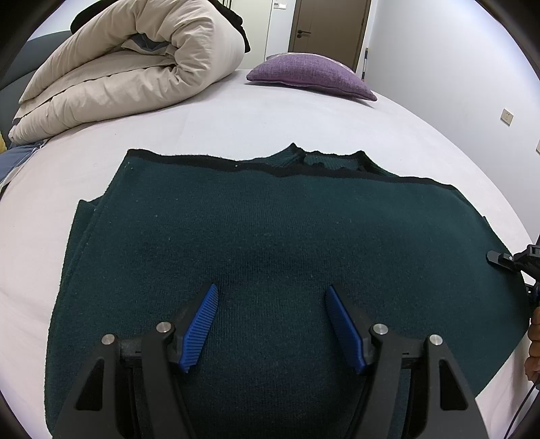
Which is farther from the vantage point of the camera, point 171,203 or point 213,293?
point 171,203

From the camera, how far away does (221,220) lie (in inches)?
5.53

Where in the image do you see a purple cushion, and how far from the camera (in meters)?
[311,76], 0.495 meters

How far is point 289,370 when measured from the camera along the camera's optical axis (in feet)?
0.290

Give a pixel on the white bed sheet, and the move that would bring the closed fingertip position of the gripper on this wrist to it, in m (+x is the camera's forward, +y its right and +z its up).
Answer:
[236, 118], offset (0.178, -0.058, 0.229)

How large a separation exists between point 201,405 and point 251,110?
0.416m

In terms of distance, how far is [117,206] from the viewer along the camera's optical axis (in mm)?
135

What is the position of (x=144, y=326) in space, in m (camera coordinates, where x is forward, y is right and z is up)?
(0.090, -0.069, -0.051)

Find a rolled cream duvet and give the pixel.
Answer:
(118,68)

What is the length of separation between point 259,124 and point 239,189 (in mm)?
189

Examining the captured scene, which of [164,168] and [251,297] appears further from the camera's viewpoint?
[164,168]

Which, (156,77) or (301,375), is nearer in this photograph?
(301,375)

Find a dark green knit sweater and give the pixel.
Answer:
(270, 236)

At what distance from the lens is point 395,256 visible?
5.28 inches

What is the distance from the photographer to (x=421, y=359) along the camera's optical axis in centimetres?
5.6

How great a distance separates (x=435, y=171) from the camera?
29.0 cm

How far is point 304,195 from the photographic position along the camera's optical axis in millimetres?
170

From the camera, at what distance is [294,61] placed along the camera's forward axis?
1.591 ft

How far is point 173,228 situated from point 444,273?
217 mm

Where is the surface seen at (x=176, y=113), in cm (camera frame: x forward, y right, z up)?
(32.1, -18.0, 23.0)

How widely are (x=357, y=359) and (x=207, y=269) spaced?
9.3 centimetres
